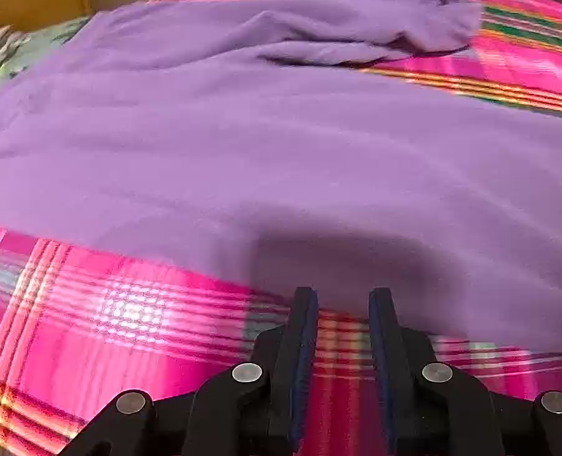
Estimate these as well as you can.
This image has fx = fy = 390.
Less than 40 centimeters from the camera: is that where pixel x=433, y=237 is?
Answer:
yes
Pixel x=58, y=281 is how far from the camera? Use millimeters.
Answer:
I'd say 182 millimeters.
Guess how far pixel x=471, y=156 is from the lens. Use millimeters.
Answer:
That's 205 millimeters.
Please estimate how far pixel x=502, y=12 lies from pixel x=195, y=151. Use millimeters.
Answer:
~468 millimeters
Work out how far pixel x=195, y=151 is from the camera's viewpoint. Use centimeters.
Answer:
About 22.0 centimeters from the camera.
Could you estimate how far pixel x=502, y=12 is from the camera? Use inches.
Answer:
It's about 15.9 inches away.
